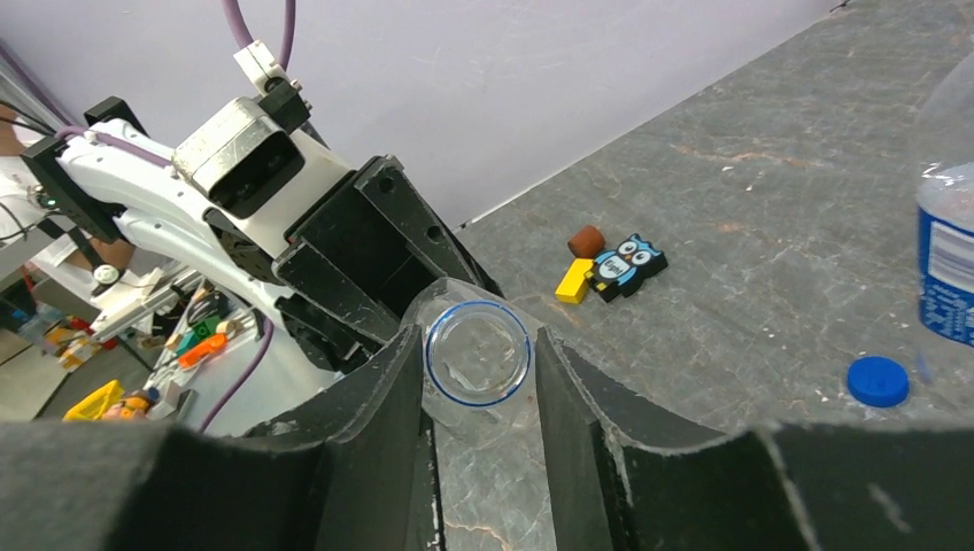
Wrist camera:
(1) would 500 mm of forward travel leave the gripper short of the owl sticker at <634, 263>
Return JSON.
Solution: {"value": false}
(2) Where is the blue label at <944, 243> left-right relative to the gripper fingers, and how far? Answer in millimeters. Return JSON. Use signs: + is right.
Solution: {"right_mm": 204}
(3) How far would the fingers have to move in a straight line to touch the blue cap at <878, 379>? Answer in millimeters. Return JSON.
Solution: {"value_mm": 288}
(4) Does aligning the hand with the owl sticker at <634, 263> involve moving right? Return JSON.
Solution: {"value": true}
